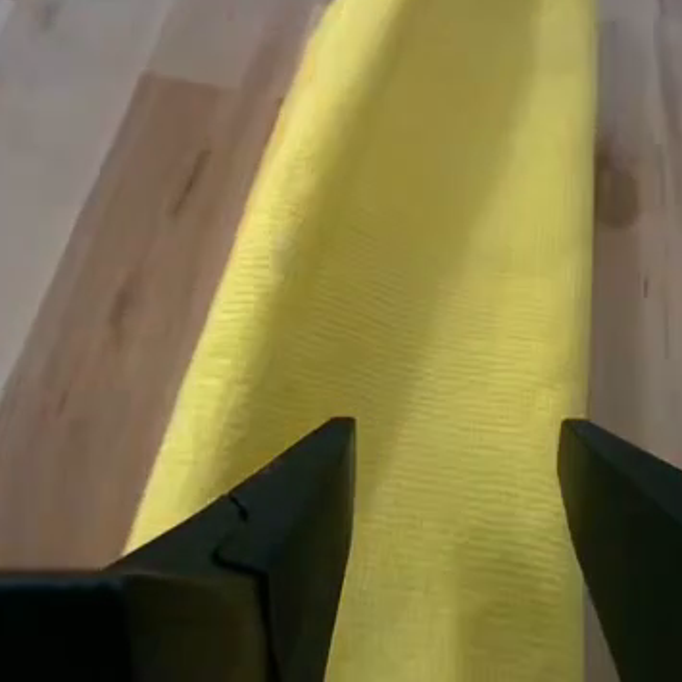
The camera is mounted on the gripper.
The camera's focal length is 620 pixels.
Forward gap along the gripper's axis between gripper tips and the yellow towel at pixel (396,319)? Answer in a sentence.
In the pointing direction, the distance still to close between the jaws and the yellow towel at pixel (396,319) is 4.1 centimetres.

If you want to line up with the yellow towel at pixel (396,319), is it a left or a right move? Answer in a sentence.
With the gripper as reference, the yellow towel at pixel (396,319) sits to the left.

